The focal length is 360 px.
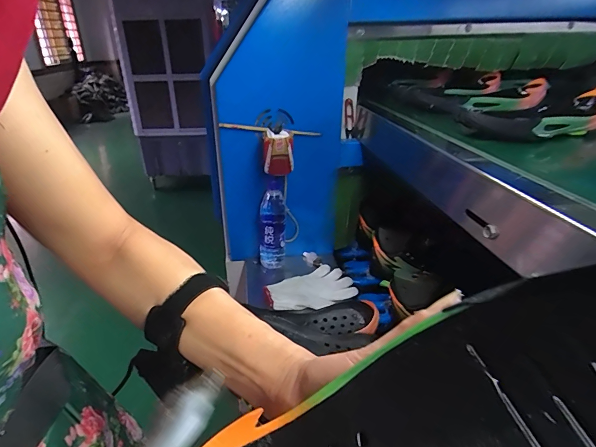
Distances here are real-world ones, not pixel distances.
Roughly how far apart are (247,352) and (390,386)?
106 mm

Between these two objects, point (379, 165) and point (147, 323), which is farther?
point (379, 165)

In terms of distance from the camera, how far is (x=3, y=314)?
16.9 cm

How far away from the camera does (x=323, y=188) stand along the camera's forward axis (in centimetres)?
94.3

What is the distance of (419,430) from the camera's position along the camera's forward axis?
0.174m

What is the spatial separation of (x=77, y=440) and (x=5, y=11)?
30.3 cm

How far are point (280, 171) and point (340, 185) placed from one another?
199mm

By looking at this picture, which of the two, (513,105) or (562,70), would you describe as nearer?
(513,105)

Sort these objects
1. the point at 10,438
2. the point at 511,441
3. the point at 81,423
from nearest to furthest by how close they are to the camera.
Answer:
the point at 511,441 < the point at 10,438 < the point at 81,423

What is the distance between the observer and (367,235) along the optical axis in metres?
1.034

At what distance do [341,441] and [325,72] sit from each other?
2.693 ft

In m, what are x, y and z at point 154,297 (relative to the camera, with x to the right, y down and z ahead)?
(-0.120, 0.061, 0.294)

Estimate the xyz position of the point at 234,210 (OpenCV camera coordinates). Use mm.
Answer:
(-166, -35, 925)

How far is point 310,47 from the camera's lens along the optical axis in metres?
0.878

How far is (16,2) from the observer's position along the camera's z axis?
0.674ft

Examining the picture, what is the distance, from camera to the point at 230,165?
0.891 metres

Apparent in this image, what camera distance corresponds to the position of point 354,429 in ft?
0.624

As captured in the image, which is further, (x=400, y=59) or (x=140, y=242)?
(x=400, y=59)

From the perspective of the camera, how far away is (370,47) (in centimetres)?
82.7

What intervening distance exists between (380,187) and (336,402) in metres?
0.731

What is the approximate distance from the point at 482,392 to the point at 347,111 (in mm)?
770

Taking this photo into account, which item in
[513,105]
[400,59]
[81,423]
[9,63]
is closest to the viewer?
[9,63]

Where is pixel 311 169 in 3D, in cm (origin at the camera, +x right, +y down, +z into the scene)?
(3.2, -14.0, 95.0)
